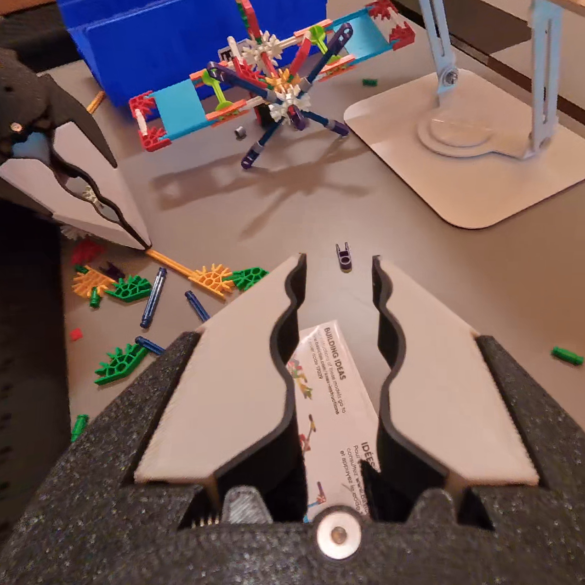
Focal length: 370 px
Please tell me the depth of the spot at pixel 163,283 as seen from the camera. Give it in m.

0.321 meters

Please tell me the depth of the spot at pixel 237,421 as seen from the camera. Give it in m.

0.073 meters

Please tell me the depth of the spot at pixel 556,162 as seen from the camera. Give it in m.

0.303 meters

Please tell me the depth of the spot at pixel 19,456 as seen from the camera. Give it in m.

0.239 meters

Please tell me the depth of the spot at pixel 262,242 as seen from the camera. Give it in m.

0.325 meters

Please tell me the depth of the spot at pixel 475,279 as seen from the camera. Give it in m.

0.259 meters

